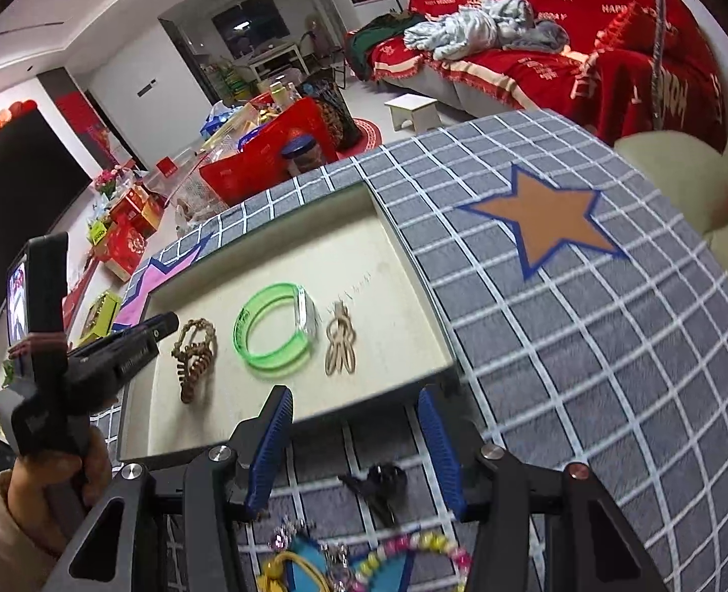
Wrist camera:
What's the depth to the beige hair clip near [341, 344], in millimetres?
218 mm

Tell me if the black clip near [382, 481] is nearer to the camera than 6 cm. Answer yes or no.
No

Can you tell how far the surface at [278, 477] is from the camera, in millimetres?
175 mm

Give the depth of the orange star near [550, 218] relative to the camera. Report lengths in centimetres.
23.6 cm

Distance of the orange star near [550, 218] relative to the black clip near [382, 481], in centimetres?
24.7 cm

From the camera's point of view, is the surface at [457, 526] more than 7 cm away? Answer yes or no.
Yes

